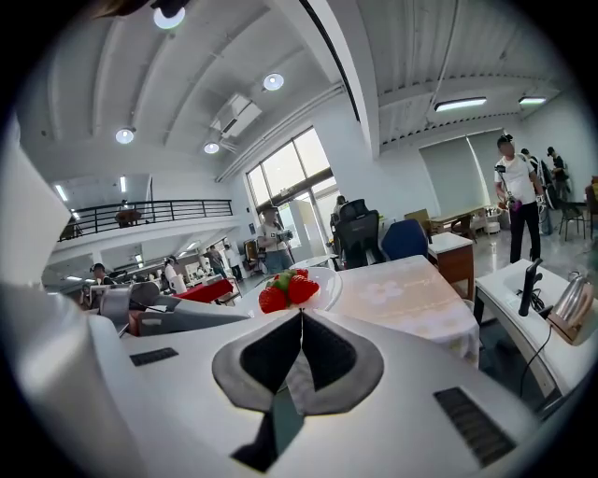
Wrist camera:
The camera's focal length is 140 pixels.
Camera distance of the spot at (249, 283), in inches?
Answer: Around 174.6 inches.
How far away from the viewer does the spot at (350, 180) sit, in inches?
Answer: 145.3 inches, roughly.
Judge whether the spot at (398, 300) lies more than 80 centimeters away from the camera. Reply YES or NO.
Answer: NO
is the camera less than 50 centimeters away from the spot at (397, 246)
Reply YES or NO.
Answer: NO
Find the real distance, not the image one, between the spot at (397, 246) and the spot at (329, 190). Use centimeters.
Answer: Straight line: 363.8 centimeters.
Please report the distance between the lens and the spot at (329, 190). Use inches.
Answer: 173.8 inches from the camera.
